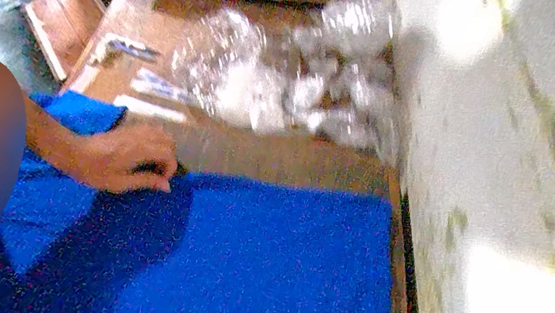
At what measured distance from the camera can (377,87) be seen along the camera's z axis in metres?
0.509

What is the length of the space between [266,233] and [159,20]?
502 millimetres

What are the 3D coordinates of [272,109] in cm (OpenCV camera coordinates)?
(-0.9, -7.6, 53.1)

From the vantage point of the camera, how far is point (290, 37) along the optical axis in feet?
2.110

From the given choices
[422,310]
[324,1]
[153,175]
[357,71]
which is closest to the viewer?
[422,310]

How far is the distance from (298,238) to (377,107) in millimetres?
232

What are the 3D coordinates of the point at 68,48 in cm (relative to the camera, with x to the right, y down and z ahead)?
(-65.2, -33.5, 99.3)

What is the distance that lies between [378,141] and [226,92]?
0.897ft

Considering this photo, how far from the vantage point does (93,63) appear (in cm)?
61.7

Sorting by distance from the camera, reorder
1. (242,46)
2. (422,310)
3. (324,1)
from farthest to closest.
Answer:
(324,1), (242,46), (422,310)

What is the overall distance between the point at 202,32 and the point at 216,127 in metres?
0.225

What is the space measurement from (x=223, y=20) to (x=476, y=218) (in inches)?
20.74

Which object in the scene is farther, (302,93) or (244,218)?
(302,93)

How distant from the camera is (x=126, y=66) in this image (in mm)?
619

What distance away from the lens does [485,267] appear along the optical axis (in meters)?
0.289

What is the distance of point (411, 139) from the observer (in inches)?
18.55

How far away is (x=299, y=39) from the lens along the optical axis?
635 mm

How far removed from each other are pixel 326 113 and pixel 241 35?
0.753ft

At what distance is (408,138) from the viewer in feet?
1.564

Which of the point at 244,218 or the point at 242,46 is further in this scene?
the point at 242,46

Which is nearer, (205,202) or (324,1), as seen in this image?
(205,202)

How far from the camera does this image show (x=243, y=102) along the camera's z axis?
0.552 m

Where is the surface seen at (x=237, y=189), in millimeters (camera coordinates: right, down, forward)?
(-55, 45, 439)
